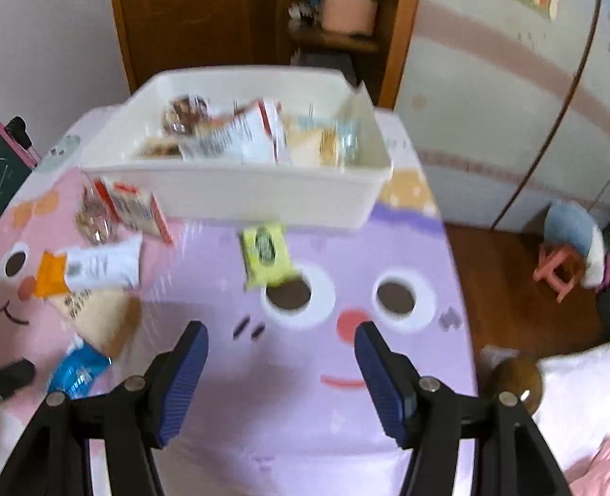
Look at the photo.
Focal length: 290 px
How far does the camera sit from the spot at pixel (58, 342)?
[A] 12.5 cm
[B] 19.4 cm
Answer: B
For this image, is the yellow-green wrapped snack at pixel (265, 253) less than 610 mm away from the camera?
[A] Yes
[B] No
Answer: A
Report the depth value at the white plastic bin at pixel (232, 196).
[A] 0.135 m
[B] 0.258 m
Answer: B
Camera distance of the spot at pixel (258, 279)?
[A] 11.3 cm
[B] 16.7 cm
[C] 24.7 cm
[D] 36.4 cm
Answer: C
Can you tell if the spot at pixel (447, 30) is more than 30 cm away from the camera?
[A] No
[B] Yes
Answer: B
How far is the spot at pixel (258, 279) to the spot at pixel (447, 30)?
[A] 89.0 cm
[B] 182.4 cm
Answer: A
